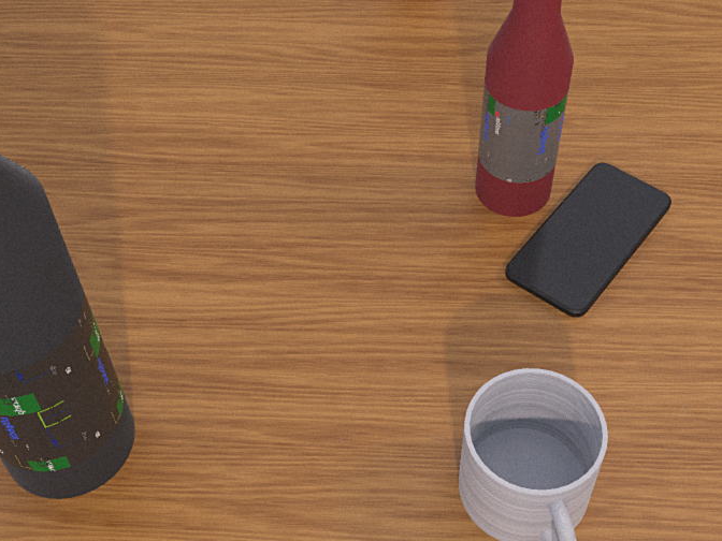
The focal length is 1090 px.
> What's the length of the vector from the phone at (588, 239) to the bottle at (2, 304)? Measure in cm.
44.6
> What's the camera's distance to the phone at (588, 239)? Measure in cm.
82.0
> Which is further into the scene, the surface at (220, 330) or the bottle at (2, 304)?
surface at (220, 330)
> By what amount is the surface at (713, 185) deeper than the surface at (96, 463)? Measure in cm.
16.5
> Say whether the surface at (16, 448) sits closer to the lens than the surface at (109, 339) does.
Yes.
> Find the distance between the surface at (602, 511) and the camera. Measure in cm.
69.7
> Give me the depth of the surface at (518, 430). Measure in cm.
72.9
